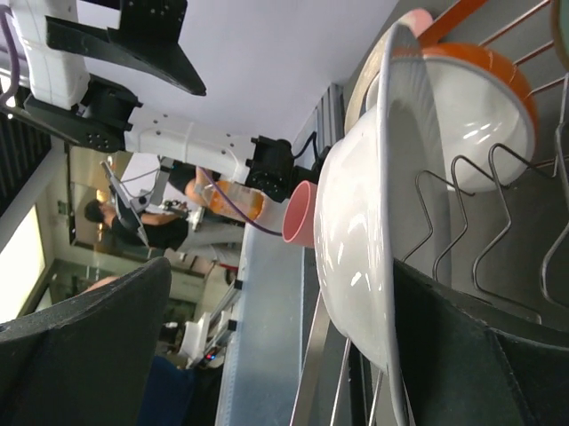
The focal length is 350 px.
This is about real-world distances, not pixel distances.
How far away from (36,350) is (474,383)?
9.2 cm

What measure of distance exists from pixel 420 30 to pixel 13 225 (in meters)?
4.592

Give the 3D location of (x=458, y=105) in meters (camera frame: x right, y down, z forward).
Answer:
(0.116, -0.074, 0.231)

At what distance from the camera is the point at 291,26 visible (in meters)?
0.711

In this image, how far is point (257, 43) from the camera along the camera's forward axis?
0.744 metres

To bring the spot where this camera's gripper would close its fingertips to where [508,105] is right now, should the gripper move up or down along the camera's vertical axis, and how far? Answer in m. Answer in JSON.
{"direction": "up", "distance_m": 0.088}

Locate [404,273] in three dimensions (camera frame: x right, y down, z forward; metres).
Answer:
(0.042, 0.020, 0.121)

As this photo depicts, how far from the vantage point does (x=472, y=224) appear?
29.6cm

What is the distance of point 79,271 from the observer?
15.713 feet

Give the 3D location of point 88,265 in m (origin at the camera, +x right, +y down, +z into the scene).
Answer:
(-2.724, 0.694, 4.806)

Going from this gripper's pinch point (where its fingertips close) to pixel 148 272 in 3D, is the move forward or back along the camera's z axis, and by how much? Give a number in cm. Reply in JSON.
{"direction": "back", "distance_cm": 2.6}

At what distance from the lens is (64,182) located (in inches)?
170.44

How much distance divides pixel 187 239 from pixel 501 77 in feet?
9.649

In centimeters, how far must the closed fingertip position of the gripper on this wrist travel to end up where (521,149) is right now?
17.6

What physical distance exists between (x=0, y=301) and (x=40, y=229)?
0.980 m

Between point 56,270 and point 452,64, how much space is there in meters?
5.600

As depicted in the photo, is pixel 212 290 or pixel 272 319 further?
pixel 212 290

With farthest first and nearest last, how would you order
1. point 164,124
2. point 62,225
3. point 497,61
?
point 62,225, point 164,124, point 497,61

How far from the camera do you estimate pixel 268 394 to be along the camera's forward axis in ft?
1.938

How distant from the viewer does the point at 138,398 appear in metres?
0.115

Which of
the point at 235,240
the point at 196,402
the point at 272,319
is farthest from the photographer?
the point at 235,240

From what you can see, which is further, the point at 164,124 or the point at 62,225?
the point at 62,225

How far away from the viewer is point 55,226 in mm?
4594

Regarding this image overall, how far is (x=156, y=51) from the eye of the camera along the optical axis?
0.282 meters

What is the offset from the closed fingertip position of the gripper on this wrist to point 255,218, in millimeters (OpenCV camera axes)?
(-82, -12, 890)

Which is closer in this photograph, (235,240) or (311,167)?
(311,167)

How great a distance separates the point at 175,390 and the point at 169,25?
3.323 feet
